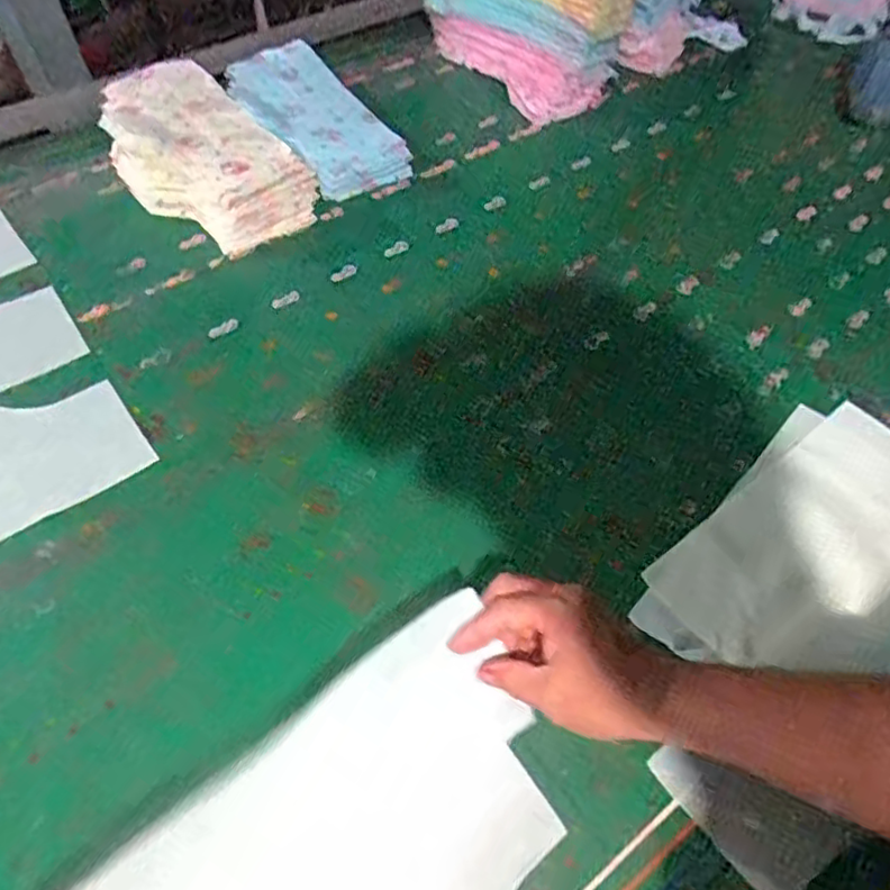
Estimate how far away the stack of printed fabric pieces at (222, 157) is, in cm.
89.7
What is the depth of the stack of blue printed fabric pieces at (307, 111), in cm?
96.4
